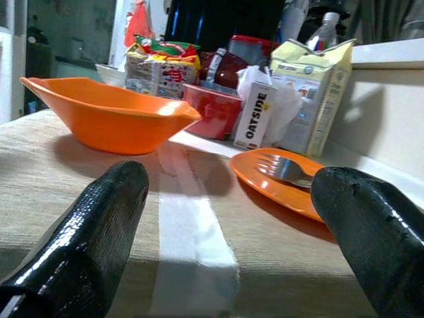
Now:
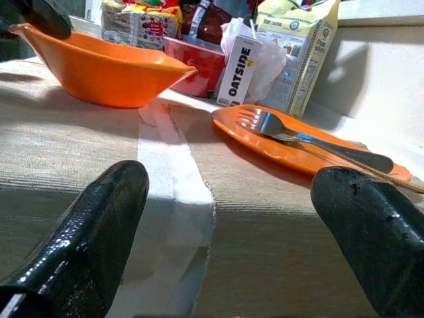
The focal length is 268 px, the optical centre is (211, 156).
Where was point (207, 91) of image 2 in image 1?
[224, 133]
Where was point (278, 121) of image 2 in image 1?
[297, 168]
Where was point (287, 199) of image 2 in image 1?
[312, 259]
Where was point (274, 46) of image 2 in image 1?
[290, 90]
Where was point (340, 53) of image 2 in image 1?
[355, 94]
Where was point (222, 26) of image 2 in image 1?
[238, 72]
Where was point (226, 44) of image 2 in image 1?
[242, 89]
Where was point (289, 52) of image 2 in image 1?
[304, 95]
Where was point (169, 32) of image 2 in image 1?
[188, 78]
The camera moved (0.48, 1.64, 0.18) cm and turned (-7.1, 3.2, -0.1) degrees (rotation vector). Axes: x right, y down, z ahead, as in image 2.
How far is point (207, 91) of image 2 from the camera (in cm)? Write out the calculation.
Same point in image 1: (224, 133)
Lens distortion: small
Corrected for the turn = (224, 133) rotated by (7.1, -3.2, 0.1) degrees = (209, 99)
Disparity in y = 99 - 91 = 8 px, too small to triangulate
Depth ≈ 49.1 cm
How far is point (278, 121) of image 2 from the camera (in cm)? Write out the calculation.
Same point in image 1: (297, 168)
Lens distortion: small
Corrected for the turn = (297, 168) rotated by (7.1, -3.2, 0.1) degrees = (281, 135)
Disparity in y = 135 - 121 = 14 px
Pixels from centre = 135 - 156 = -21 px
Depth = (focal length * move down - pixels from centre * move ahead) / disparity = (268 * 1.64 - (-21) * 0.18) / 14 = (439.52 - (-3.78)) / 14 = 443.3 / 14 = 31.7 cm
